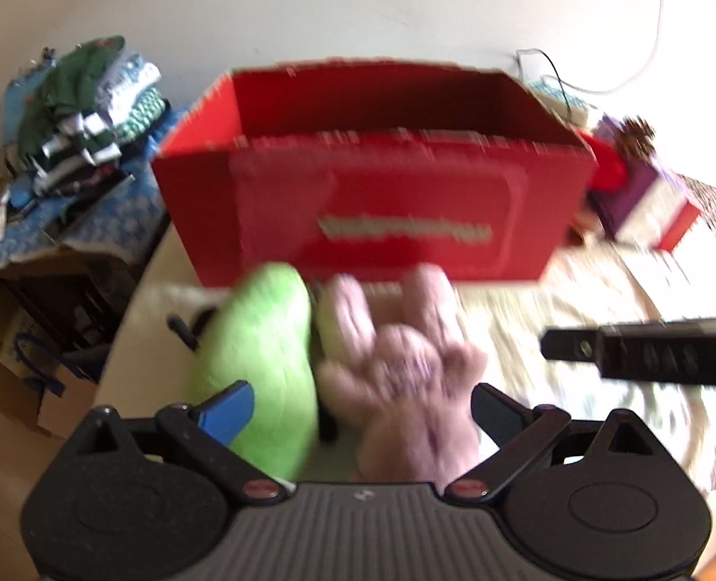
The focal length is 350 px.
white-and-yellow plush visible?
No
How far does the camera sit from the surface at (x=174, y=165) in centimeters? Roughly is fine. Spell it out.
Eighteen centimetres
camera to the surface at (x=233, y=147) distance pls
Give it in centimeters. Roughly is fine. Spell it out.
Eighteen centimetres
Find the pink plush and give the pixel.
(x=404, y=363)
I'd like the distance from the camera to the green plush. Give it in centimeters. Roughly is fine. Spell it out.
Sixteen centimetres
